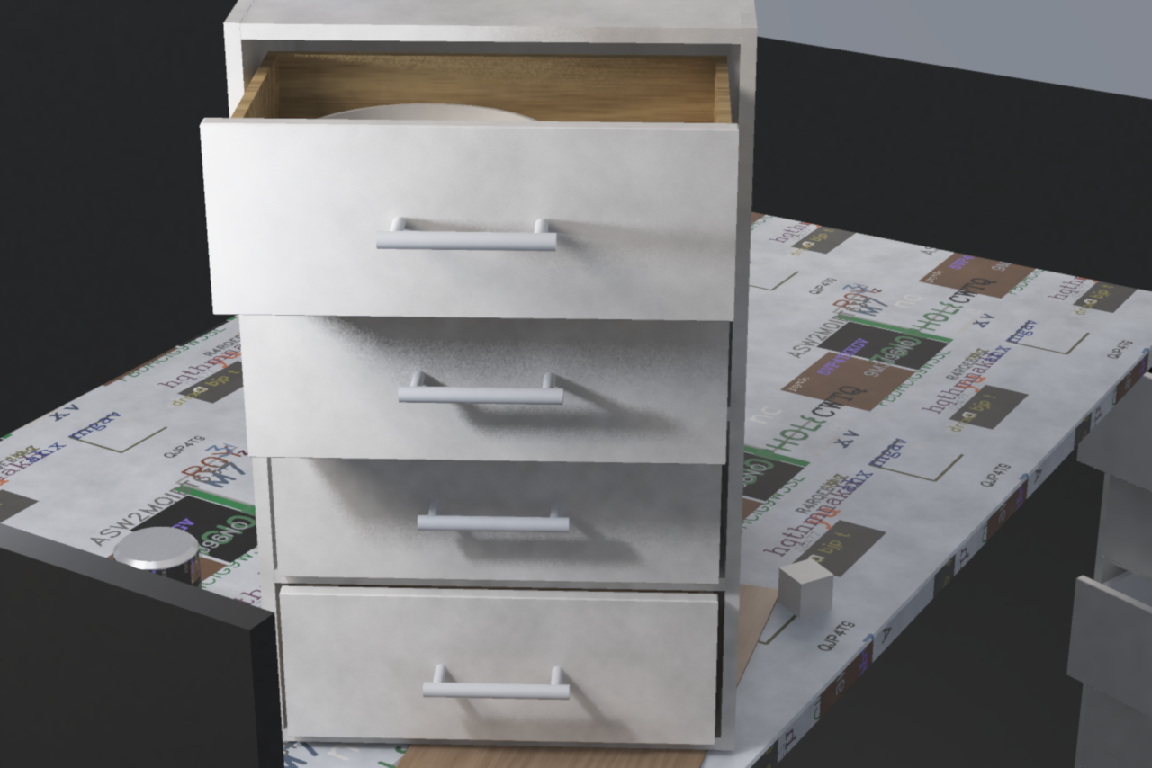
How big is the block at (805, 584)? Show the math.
Real size ≈ 4.9 cm
Opposite edges: (804, 616), (806, 560)
Size in pixels = √((806 − 804)² + (616 − 560)²) = 56 px
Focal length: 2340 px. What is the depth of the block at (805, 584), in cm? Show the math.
Depth = focal length × real size / size in pixels = 2340 × 4.9 / 56 = 204.8 cm
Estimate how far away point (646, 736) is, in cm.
176.1
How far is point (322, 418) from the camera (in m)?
1.570
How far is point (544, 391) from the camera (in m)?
1.519
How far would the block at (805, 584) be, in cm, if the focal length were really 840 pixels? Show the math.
Depth = focal length × real size / size in pixels = 840 × 4.9 / 56 = 73.5 cm
